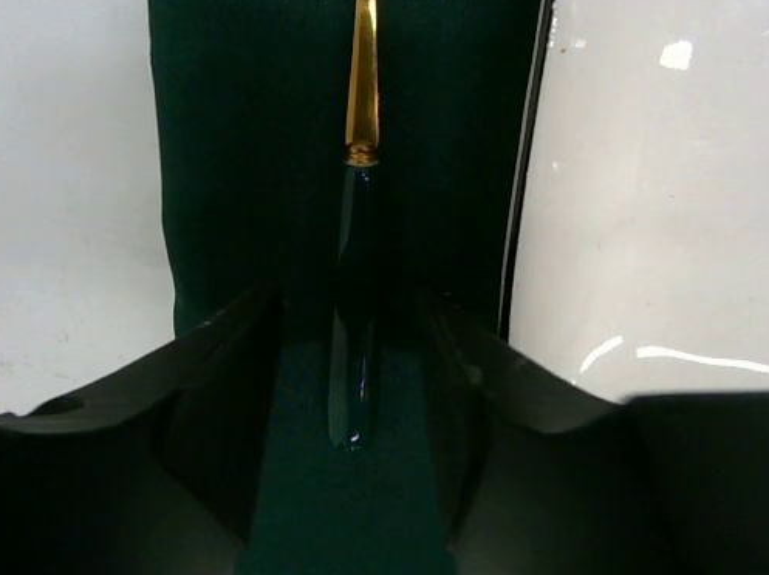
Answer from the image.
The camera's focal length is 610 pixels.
By how much should the gripper move forward to bring its tips level with the fork located at (364, 31)? Round it.
4 cm.
